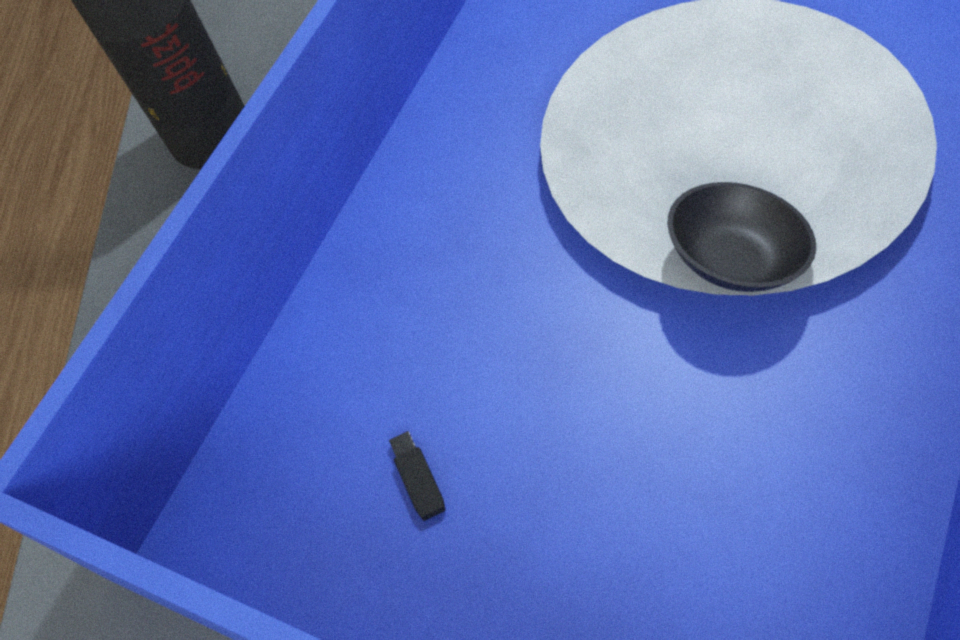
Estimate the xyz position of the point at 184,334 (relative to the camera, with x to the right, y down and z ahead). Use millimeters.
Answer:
(-153, 7, 483)

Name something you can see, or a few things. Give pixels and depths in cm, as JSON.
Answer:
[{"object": "bowl", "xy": [741, 236], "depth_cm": 52.8}, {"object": "plug", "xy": [417, 477], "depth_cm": 49.0}]

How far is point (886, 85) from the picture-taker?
22.37 inches

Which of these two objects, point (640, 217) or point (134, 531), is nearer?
point (134, 531)

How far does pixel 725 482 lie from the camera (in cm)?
47.5

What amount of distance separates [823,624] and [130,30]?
0.481 metres

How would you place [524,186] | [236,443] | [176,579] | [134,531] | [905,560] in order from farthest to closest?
1. [524,186]
2. [236,443]
3. [134,531]
4. [905,560]
5. [176,579]

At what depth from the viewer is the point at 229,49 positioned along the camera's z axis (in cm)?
69.1

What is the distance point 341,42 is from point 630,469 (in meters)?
0.291

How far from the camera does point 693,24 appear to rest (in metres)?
0.616

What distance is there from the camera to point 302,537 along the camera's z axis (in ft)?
1.614

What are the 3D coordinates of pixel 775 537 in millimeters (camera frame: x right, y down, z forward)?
(145, 107, 458)

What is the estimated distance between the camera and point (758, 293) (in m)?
0.507

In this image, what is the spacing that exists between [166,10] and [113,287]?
17.7 cm

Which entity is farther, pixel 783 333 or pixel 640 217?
pixel 640 217

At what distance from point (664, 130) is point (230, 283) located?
28.2cm

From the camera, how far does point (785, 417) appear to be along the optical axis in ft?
1.600

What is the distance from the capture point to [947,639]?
38.6cm
